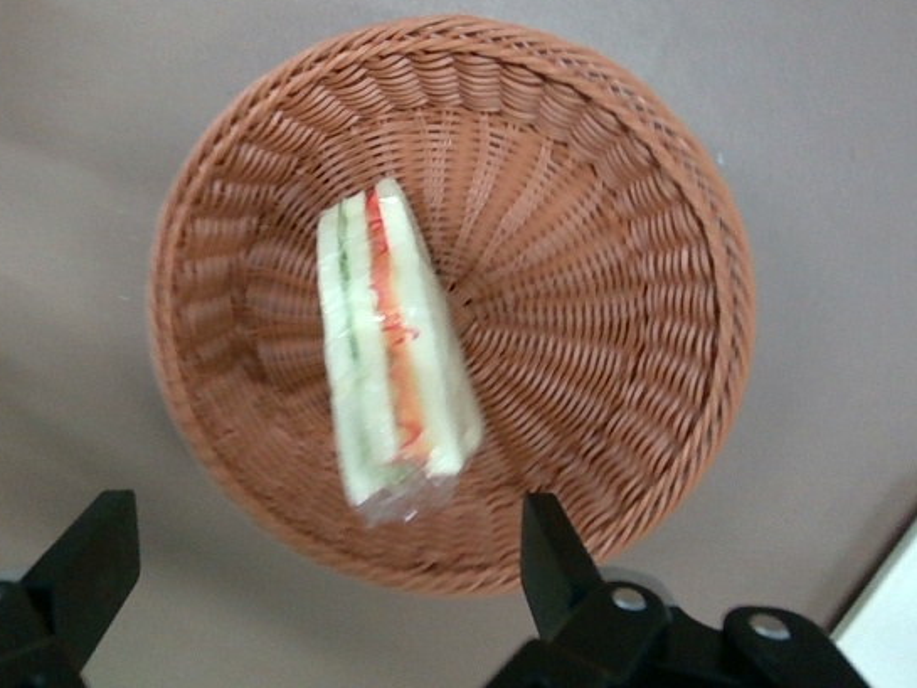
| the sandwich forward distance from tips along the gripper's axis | 0.116 meters |
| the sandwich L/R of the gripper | right |
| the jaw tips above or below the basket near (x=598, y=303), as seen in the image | below |
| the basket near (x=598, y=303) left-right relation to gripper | right |
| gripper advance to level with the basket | 0.181 meters |
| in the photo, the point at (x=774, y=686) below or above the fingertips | below |
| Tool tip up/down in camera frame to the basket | up |
